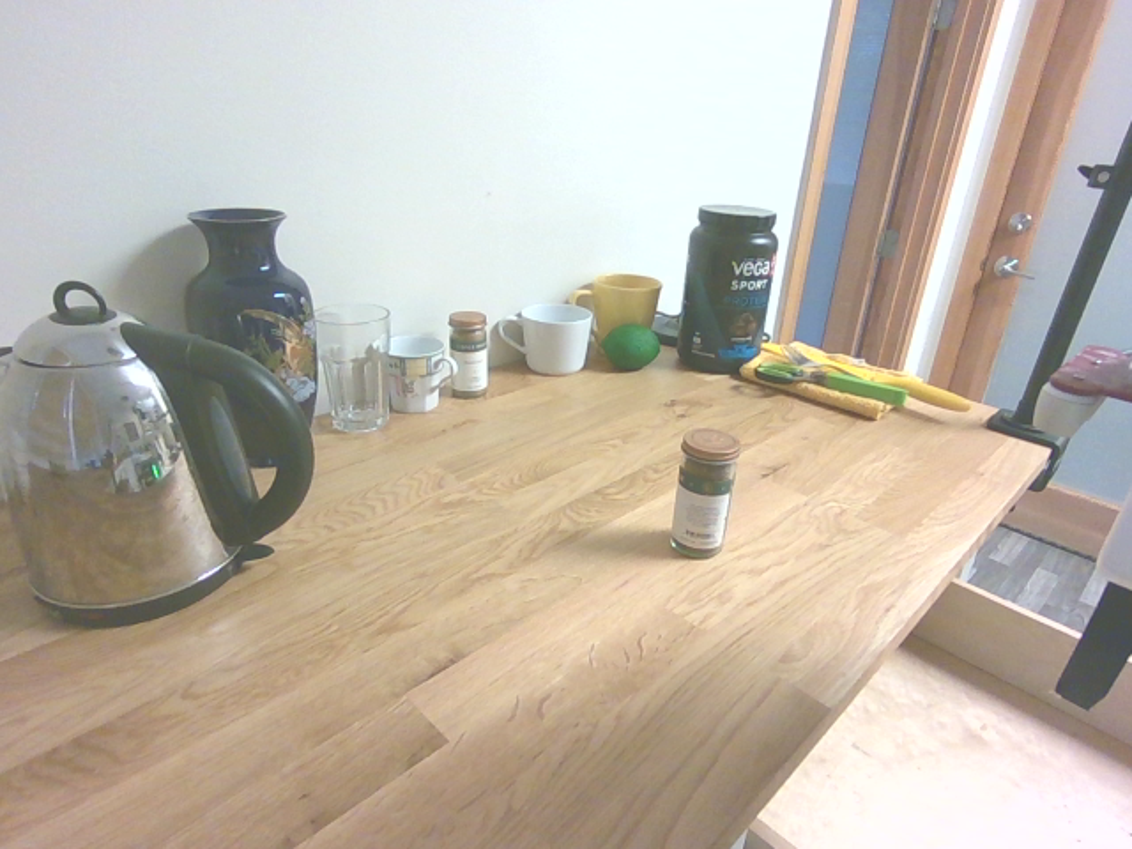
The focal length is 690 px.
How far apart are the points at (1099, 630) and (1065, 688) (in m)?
0.05
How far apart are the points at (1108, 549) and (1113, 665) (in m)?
0.10
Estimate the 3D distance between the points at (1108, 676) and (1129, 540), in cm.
10.9
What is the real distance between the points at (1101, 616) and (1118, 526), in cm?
7.8
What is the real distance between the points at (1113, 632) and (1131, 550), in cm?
7.7
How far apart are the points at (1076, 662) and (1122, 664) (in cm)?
2.1
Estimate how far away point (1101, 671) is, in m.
0.37
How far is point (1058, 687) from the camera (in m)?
0.39
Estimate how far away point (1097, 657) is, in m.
0.36
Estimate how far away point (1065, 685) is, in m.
0.38
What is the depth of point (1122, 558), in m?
0.31
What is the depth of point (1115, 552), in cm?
30.8
